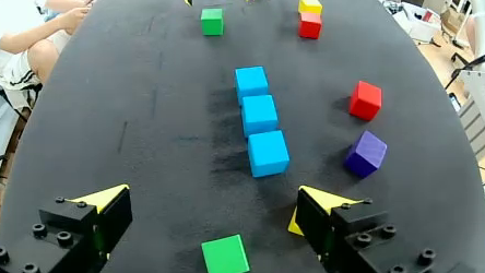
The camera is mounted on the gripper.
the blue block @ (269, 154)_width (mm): 33
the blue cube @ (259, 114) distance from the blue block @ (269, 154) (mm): 42
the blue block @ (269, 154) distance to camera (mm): 187
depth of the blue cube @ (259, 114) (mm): 214
